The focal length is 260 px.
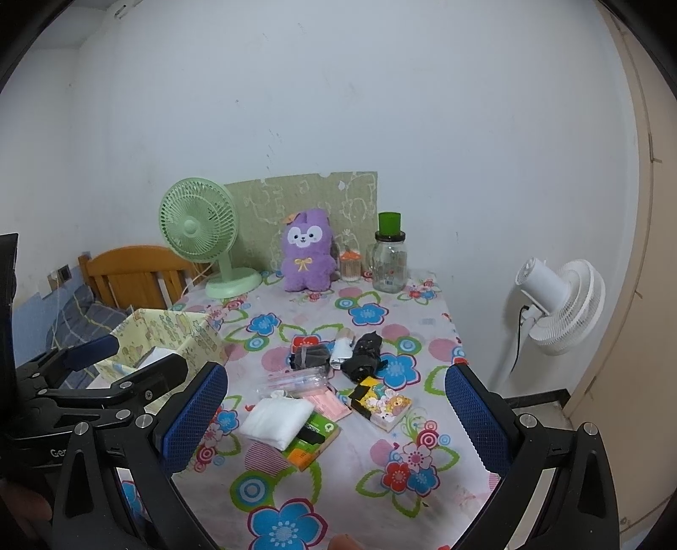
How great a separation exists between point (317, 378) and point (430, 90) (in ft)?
2.338

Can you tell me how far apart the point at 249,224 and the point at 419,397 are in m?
0.658

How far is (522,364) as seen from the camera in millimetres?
847

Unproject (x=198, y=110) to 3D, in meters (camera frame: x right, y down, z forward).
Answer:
(-0.430, -0.558, 0.581)

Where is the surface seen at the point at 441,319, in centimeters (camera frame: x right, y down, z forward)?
(21.4, 6.0, 50.2)

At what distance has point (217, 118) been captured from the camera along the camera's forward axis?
0.594m

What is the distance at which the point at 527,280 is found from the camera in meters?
0.530

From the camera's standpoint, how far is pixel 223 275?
683 millimetres

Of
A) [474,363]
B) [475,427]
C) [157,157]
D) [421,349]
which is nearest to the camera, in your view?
[475,427]

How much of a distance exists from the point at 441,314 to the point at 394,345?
5.90 inches

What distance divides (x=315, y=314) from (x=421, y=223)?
38.1 cm

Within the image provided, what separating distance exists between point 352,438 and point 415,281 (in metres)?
0.471

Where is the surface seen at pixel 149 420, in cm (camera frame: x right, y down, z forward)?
(-6.5, 4.5, 6.4)

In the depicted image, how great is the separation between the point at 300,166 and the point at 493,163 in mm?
535

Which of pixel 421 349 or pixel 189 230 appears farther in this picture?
pixel 189 230

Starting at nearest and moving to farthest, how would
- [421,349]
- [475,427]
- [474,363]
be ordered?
[475,427] → [421,349] → [474,363]

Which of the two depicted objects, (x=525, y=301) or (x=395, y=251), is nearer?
(x=395, y=251)

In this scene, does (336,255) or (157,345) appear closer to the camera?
(157,345)

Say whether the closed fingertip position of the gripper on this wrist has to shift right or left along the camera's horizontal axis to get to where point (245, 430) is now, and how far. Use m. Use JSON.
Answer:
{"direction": "left", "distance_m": 0.112}

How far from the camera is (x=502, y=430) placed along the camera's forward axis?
0.200 ft

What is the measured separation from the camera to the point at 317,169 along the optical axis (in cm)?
64.5

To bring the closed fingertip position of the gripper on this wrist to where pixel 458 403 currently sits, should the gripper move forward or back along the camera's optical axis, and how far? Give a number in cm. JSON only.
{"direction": "back", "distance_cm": 3.6}

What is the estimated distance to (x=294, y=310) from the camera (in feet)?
1.870

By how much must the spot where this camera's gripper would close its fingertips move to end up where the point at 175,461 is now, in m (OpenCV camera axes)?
(-0.053, 0.018, -0.071)

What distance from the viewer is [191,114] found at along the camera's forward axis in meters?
0.589

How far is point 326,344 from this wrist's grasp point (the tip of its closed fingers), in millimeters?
339

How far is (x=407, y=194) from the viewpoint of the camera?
25.26 inches
